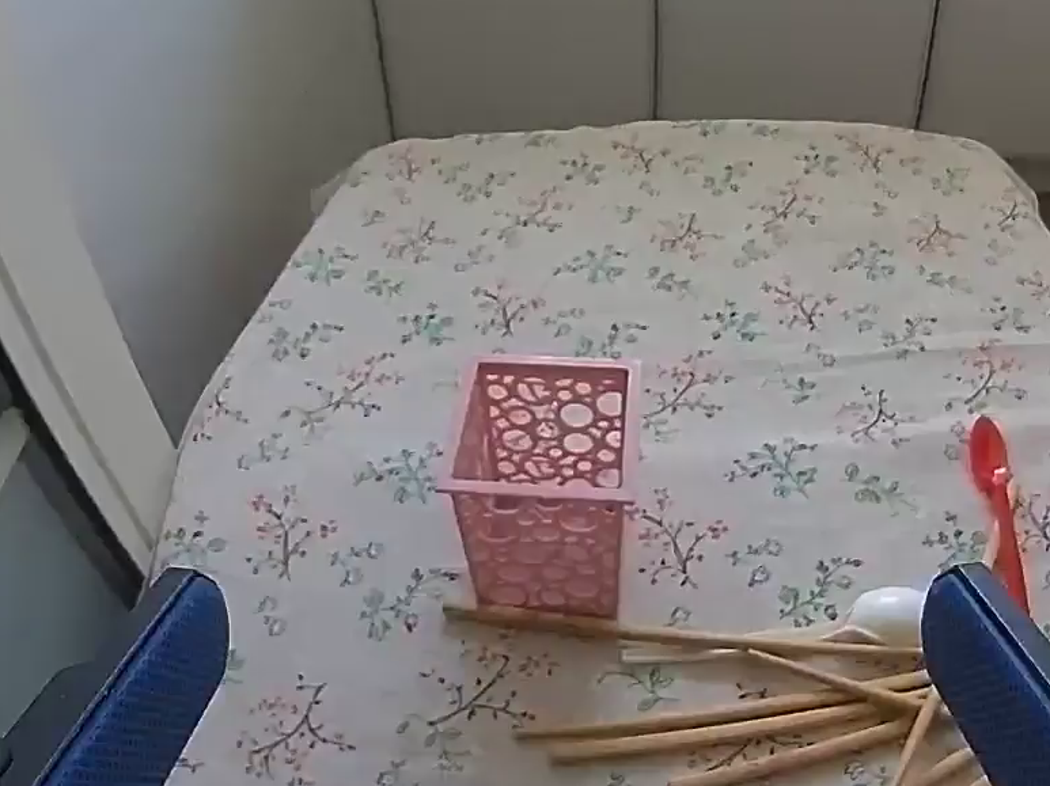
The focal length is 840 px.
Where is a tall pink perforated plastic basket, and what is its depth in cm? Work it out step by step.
Position in the image: (546, 436)
Edge pixels: (524, 605), (550, 357)
Size in the image = √((550 − 524)² + (605 − 357)²) = 249 px
Physical size ≈ 11.8 cm
Distance from the camera = focal length × physical size / size in the image = 840 × 11.8 / 249 = 39.8 cm
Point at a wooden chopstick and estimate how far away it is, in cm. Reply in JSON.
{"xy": [463, 614], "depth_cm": 38.5}
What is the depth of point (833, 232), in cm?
62.9
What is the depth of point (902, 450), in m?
0.458
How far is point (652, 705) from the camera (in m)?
0.351
